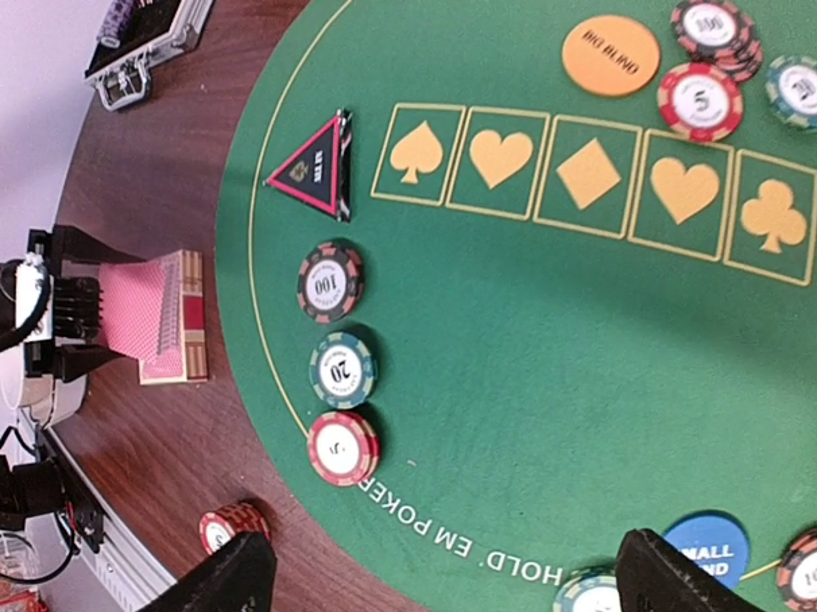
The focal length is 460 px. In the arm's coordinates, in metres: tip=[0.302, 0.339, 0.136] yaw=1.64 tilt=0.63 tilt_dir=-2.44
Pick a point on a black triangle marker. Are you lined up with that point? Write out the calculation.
Black triangle marker: pixel (314, 166)
Where the gripper would land if lowered vertically: (548, 456)
Gap right in the image: about -0.121 m
Gap up in the image: about 0.156 m
Image right, in the arm's axes = (cos(yaw), sin(yaw)) = (cos(1.64), sin(1.64)) = (-0.069, 0.998)
Image up, in the arm's axes = (-sin(yaw), cos(yaw)) = (-0.998, -0.069)
Move = gap right * image right + gap up * image up = -0.121 * (-0.069, 0.998) + 0.156 * (-0.998, -0.069) = (-0.147, -0.132) m
New position = tip + move = (0.302, 0.339) + (-0.147, -0.132) = (0.155, 0.207) m
Length of the move = sqrt((-0.147)^2 + (-0.132)^2) = 0.198 m
Lined up (within 0.02 m)? 0.198 >= 0.02, so no
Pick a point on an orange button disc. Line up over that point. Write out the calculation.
Orange button disc: pixel (611, 54)
Where the gripper would land if lowered vertically: (548, 456)
Gap right in the image: about 0.047 m
Gap up in the image: about 0.192 m
Image right, in the arm's axes = (cos(yaw), sin(yaw)) = (cos(1.64), sin(1.64)) = (-0.069, 0.998)
Image up, in the arm's axes = (-sin(yaw), cos(yaw)) = (-0.998, -0.069)
Move = gap right * image right + gap up * image up = 0.047 * (-0.069, 0.998) + 0.192 * (-0.998, -0.069) = (-0.195, 0.034) m
New position = tip + move = (0.302, 0.339) + (-0.195, 0.034) = (0.107, 0.373) m
Length of the move = sqrt((-0.195)^2 + 0.034^2) = 0.198 m
Already lined up (within 0.02 m)? 0.198 >= 0.02, so no
